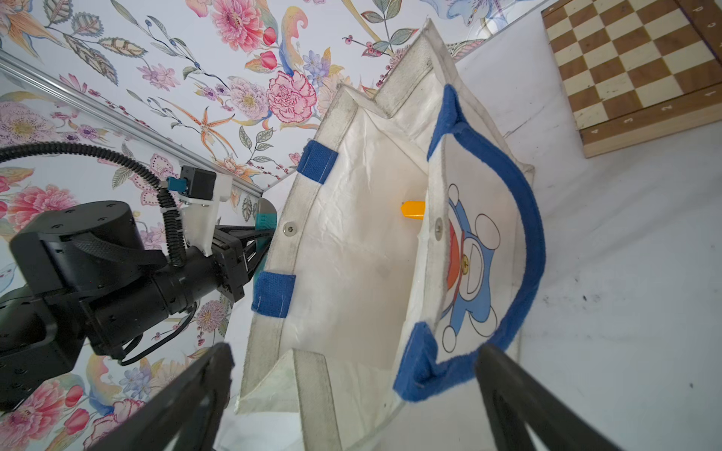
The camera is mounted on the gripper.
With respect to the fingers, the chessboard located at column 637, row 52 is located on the right.
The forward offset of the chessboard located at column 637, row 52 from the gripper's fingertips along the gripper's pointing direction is 0.26 metres.
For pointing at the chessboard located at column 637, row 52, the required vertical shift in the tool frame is up.
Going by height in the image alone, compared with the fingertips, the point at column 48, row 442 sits lower.
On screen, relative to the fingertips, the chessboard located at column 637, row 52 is higher.
